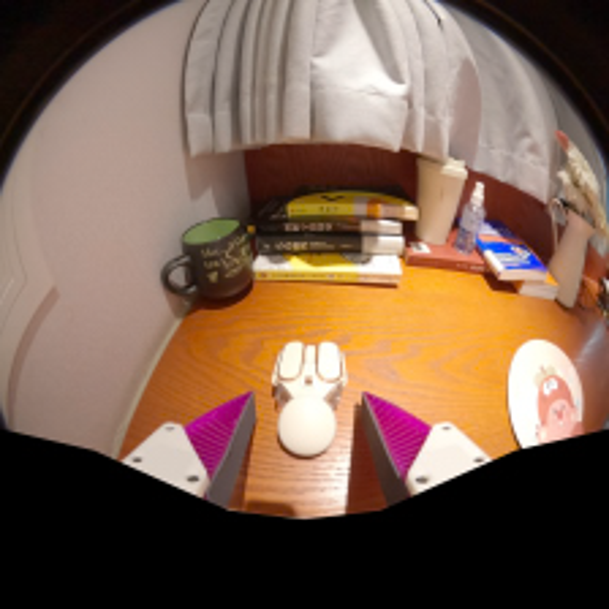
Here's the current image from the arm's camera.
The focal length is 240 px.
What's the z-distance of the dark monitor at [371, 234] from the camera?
There isn't a dark monitor in this view.
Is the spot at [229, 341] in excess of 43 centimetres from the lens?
Nope
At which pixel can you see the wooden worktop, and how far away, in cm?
[409, 341], 25.2 centimetres
